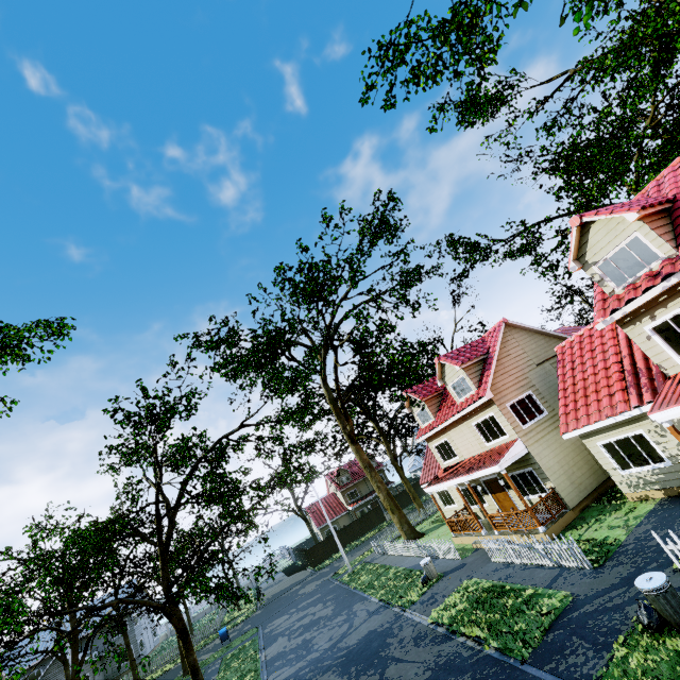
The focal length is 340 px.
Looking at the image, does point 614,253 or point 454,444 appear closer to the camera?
point 614,253

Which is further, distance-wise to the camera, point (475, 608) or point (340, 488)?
point (340, 488)

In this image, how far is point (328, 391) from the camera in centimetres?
3291

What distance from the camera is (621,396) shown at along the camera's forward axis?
1264 centimetres

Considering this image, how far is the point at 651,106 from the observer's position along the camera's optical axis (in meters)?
23.3

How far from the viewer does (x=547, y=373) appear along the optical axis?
1894 cm

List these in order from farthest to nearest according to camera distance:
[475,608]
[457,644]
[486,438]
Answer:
[486,438] > [475,608] > [457,644]

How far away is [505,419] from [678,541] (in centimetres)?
838

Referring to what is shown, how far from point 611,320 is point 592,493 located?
9.64 metres

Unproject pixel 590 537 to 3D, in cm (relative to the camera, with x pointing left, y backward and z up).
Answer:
(-950, -1291, -748)

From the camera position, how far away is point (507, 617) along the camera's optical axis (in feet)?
36.4

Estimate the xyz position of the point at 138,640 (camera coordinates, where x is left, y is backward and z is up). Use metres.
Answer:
(25.70, -43.41, -38.32)

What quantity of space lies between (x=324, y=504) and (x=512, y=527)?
140 feet

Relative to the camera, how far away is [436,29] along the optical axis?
10.8 meters

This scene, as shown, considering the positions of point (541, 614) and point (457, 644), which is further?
point (457, 644)

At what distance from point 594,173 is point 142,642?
231 ft

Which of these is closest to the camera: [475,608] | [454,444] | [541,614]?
[541,614]

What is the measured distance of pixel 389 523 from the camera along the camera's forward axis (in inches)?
1727

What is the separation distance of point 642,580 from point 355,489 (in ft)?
161

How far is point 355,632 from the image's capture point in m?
16.9

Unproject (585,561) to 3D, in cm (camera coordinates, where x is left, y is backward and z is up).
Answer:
(-837, -1157, -754)

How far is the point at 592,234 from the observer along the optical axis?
11.1m

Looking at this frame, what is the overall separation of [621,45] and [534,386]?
16.0 m
